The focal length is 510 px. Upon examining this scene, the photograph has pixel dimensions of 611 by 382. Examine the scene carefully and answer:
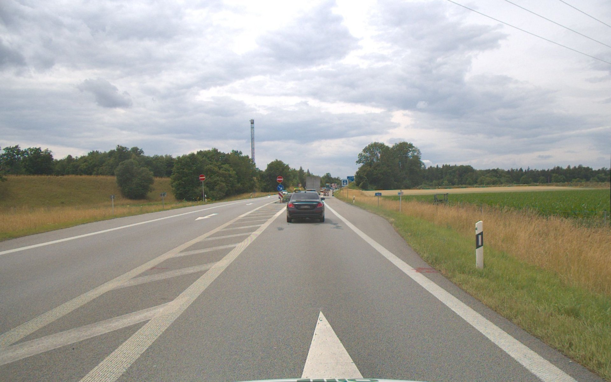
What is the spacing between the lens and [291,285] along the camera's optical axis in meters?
8.24

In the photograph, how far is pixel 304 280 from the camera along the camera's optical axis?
339 inches

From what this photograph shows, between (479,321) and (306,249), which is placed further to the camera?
(306,249)

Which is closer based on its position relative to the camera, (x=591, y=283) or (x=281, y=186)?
(x=591, y=283)

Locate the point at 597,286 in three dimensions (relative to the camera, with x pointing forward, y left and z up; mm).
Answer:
(9168, -5112, -1671)

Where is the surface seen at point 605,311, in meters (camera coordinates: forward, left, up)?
(6.06, -3.47, -1.39)

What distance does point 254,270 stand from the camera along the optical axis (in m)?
9.66

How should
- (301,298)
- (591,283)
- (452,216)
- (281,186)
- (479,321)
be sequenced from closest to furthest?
1. (479,321)
2. (301,298)
3. (591,283)
4. (452,216)
5. (281,186)

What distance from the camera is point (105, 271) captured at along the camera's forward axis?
9.56 meters

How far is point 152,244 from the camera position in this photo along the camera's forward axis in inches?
572

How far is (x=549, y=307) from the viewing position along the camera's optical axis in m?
6.13

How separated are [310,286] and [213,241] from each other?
7.53 metres

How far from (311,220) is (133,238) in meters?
10.8

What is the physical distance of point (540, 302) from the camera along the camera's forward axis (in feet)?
21.0

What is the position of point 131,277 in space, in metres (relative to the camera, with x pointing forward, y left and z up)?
(8.90, 3.10, -1.47)

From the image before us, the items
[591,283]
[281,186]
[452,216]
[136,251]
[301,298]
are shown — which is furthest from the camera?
[281,186]

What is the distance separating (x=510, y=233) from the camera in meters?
16.5

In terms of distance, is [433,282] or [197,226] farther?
[197,226]

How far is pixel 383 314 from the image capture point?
20.8 feet

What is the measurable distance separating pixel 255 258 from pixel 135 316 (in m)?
5.34

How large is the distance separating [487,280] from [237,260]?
17.2 ft

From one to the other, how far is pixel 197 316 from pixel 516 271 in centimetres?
641

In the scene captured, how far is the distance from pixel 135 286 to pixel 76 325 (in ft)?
7.64
